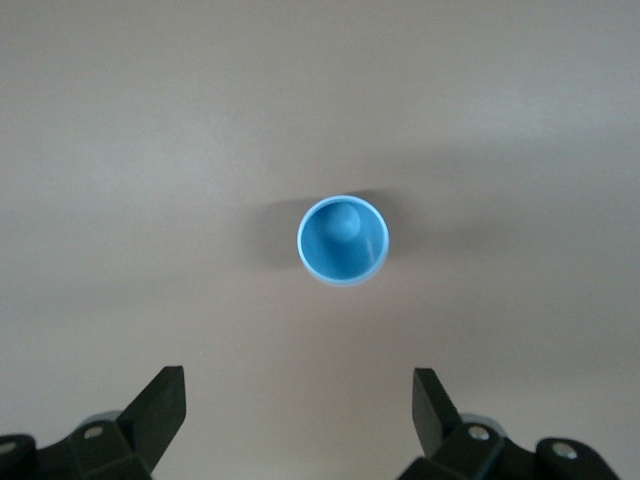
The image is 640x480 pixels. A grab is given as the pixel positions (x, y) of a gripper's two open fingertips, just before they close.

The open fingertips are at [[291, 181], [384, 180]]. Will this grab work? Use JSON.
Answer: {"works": false, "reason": "slips"}

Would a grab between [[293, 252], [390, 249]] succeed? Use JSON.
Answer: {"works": true}

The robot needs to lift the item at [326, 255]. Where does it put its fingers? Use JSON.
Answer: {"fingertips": [[296, 251], [388, 219]]}

